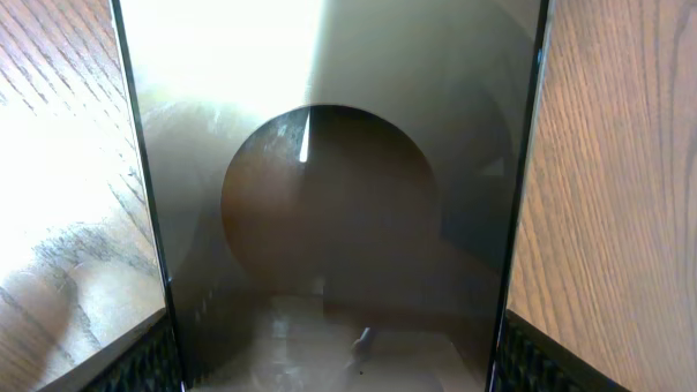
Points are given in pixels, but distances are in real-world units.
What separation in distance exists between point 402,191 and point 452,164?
1.1cm

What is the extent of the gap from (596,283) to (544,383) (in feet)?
1.193

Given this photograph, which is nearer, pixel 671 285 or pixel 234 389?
pixel 234 389

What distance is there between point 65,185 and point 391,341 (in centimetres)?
20.1

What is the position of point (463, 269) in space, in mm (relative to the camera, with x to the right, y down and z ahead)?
(25, 16, 81)

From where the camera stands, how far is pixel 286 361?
89 mm

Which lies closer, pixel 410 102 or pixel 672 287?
pixel 410 102

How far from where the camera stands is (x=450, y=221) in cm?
7.8

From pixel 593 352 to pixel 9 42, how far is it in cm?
53.1

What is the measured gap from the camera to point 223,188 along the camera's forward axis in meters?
0.076

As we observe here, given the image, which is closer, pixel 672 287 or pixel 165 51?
pixel 165 51

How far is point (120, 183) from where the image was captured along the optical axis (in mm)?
206

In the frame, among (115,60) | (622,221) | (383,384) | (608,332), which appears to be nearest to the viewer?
(383,384)

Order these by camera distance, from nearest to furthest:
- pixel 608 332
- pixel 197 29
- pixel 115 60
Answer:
pixel 197 29 → pixel 115 60 → pixel 608 332

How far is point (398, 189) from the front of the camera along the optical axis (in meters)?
0.076

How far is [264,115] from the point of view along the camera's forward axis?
71 mm

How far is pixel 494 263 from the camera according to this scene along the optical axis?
0.081 metres

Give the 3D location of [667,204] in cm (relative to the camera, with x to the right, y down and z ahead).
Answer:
(30.4, 0.8, 35.8)

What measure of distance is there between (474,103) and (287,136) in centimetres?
3.6

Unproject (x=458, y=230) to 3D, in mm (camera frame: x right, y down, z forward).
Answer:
(23, 7, 79)

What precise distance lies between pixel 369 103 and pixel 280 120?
17 millimetres

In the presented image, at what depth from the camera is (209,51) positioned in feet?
0.220

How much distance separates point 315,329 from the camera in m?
0.086
